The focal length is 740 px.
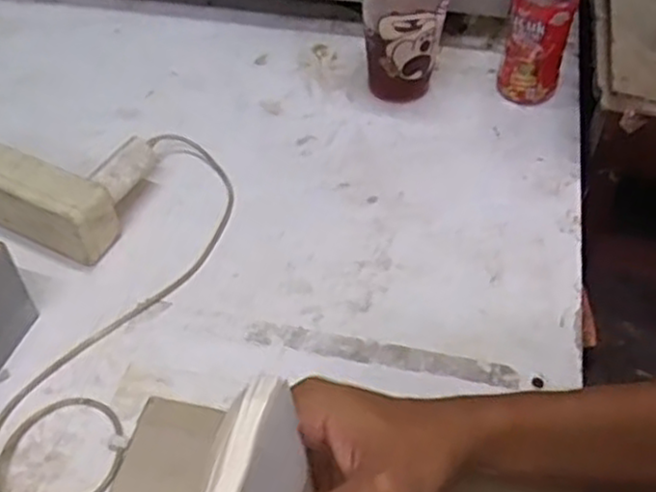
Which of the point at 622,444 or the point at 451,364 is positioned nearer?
the point at 622,444

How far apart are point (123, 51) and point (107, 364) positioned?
1.305ft

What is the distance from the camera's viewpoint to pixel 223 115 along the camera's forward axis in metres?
0.719

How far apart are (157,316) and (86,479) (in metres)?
0.130

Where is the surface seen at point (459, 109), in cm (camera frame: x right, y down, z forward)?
(12.9, -13.4, 72.5)

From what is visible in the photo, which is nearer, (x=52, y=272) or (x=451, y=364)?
(x=451, y=364)

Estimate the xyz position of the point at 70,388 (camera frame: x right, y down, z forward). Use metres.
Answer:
(-0.181, 0.100, 0.522)

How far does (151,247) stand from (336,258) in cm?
15.2

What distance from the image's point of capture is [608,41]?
24.20 inches

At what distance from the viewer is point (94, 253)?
22.89 inches

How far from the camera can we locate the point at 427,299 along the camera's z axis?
22.13 inches

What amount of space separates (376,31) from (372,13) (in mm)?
17

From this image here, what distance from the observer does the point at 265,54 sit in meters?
0.785

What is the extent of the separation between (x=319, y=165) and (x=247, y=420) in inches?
15.46

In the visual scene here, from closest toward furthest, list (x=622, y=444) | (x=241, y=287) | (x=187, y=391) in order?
(x=622, y=444) < (x=187, y=391) < (x=241, y=287)

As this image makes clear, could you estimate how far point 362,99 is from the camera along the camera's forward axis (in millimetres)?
724

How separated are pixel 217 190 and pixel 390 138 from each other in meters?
0.169

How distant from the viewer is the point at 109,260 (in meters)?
0.596

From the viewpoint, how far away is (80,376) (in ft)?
1.732

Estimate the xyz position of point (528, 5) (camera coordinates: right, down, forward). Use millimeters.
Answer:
(174, -210, 642)

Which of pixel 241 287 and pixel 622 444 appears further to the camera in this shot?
pixel 241 287

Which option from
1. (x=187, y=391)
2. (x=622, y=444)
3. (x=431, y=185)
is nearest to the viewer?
(x=622, y=444)

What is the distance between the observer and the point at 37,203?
56.2cm
